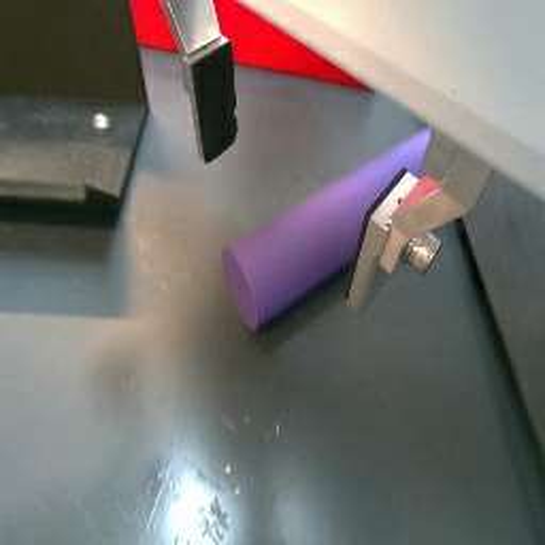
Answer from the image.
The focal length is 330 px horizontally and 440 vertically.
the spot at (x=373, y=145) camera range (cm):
23.8
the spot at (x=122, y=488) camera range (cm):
13.1
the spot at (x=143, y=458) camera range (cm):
13.6
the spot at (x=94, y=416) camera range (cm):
14.2
